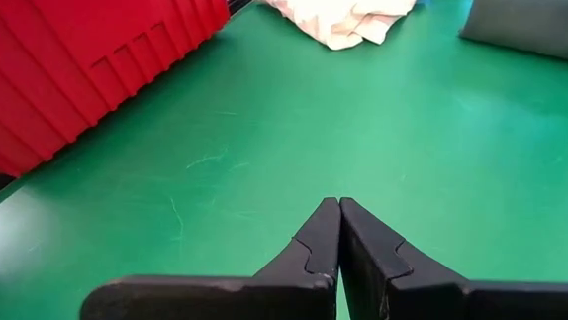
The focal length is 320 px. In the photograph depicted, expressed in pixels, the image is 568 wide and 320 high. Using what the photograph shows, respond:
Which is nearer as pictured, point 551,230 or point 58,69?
point 551,230

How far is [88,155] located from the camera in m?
0.411

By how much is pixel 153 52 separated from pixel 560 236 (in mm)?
497

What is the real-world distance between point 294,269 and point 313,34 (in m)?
0.502

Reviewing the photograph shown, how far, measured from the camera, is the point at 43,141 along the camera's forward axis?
0.368 metres

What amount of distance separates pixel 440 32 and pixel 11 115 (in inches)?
21.88

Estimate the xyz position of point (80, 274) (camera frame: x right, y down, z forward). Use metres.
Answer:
(-0.184, 0.104, 0.297)

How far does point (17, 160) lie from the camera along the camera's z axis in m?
0.354

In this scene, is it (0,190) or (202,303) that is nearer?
(202,303)

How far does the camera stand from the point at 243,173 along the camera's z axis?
0.348 m

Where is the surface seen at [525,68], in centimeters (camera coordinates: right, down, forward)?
(30.9, -11.6, 39.0)

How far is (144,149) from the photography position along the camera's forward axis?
0.401m

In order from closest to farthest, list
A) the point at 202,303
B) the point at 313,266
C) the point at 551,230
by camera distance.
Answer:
the point at 202,303, the point at 313,266, the point at 551,230

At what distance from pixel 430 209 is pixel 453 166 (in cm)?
5.8

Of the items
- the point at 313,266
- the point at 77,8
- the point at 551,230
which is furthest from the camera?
the point at 77,8

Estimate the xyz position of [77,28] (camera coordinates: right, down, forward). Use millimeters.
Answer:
(-225, -144, 356)

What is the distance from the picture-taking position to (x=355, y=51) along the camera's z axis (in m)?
0.475

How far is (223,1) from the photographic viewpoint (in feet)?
1.701

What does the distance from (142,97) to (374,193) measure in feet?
1.194

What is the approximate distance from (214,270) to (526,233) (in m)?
0.265

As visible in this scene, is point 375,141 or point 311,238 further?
point 375,141

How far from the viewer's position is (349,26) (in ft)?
1.551

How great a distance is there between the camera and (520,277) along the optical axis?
23.3 cm
